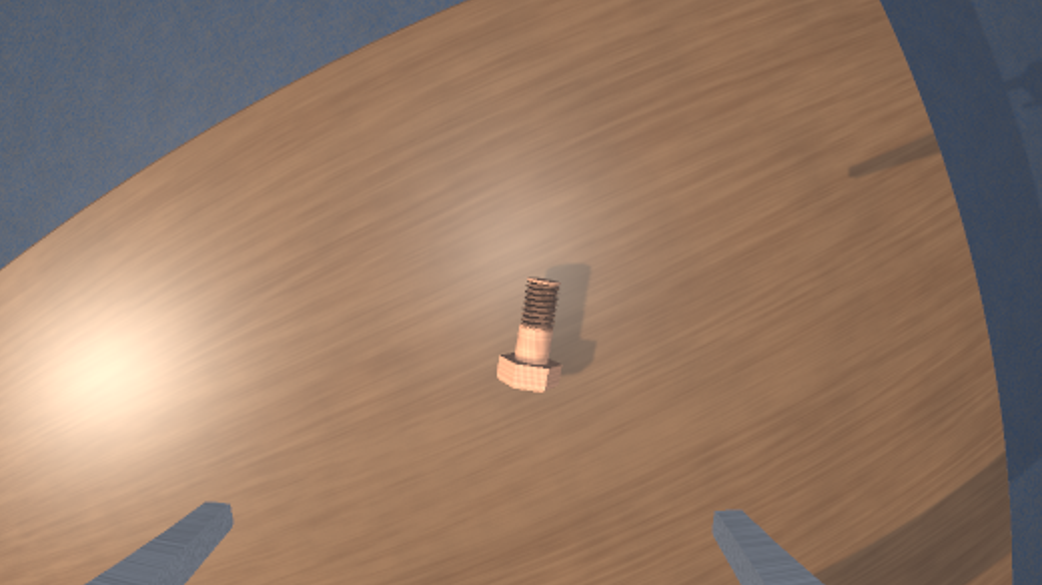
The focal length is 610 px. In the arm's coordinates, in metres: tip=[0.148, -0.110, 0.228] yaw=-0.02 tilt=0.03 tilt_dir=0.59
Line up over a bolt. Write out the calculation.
Bolt: pixel (534, 341)
Going straight down, the gripper lands at: (491, 318)
Error right in the picture ~ 0.023 m
Error up in the picture ~ -0.009 m
Picture right, in the arm's axes = (cos(yaw), sin(yaw)) = (cos(-0.02), sin(-0.02)) = (1.000, -0.020)
Picture up, in the arm's axes = (-sin(yaw), cos(yaw)) = (0.020, 1.000)
Move = error right * picture right + error up * picture up = 0.023 * (1.000, -0.020) + (-0.009) * (0.020, 1.000) = (0.023, -0.009) m
New position = tip + move = (0.148, -0.110) + (0.023, -0.009) = (0.171, -0.119) m
Distance to move = sqrt(0.023**2 + (-0.009)**2) = 0.025 m
Lined up before the move (within 0.02 m)? 0.025 >= 0.02, so no
